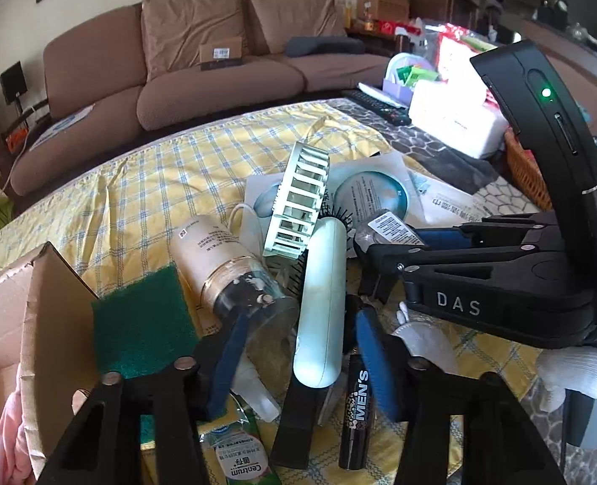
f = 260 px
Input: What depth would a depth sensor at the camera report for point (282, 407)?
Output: Looks like 13.0 cm.
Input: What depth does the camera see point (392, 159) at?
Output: 25.2 cm, roughly.
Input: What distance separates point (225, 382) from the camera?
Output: 7.5 cm from the camera.
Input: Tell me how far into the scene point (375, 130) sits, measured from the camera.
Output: The camera is 38.4 cm from point (375, 130).
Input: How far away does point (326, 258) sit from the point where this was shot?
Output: Maybe 14.8 cm.
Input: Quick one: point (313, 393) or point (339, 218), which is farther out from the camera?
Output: Point (339, 218), by depth.
